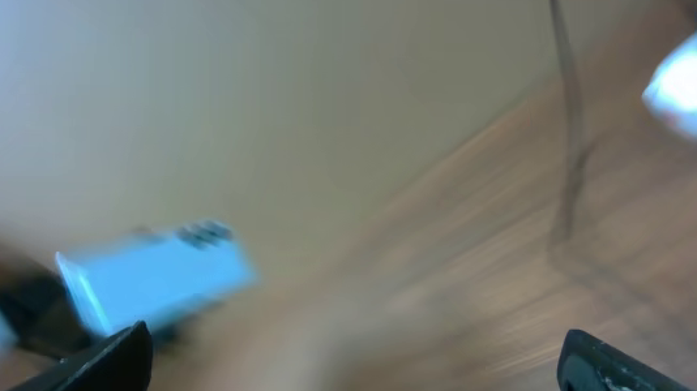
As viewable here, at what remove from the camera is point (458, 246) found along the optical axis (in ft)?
1.474

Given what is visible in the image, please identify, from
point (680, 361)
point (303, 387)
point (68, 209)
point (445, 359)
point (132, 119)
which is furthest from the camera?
point (68, 209)

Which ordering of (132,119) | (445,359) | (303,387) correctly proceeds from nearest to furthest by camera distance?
(445,359) → (303,387) → (132,119)

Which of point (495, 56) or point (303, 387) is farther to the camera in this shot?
point (495, 56)

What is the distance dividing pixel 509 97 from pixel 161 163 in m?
0.587

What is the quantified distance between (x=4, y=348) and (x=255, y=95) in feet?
1.401

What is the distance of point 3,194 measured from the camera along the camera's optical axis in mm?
871

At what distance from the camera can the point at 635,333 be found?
0.246 metres

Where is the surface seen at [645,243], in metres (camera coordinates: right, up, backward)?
(0.201, -0.032, -0.281)

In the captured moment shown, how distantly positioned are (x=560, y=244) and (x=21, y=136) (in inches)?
35.07

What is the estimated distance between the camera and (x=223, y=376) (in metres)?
0.728

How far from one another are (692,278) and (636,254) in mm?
40

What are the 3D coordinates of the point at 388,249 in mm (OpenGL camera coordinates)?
(54, -73, -572)

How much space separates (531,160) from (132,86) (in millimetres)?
602

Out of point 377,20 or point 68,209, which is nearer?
point 377,20

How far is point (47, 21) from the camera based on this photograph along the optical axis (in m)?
0.636

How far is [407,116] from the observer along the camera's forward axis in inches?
24.61

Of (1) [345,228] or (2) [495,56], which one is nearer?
(2) [495,56]

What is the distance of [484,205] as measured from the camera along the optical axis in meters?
0.462

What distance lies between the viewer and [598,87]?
446 millimetres

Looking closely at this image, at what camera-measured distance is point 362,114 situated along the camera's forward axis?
63.5 centimetres

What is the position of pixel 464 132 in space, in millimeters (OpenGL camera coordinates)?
(171, 94, -623)

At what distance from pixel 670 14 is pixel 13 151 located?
1039 millimetres
